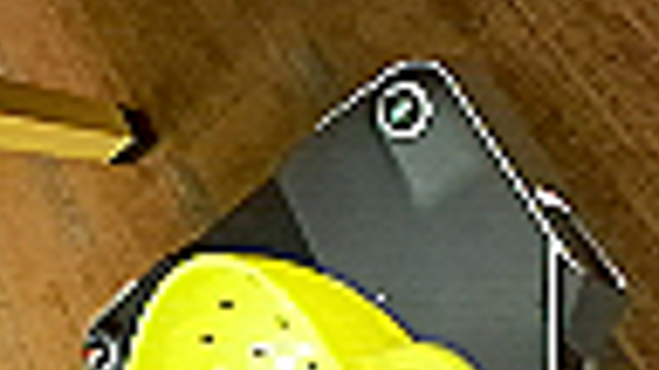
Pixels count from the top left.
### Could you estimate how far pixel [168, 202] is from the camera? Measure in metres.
1.150 metres.

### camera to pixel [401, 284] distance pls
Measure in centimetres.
60.7 centimetres.

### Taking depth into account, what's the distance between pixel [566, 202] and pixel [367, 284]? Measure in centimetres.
22.0 centimetres.

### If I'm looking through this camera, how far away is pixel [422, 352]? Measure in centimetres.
13.6 centimetres.

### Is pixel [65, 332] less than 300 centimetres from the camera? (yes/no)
Yes.

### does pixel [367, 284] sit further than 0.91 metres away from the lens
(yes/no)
No.

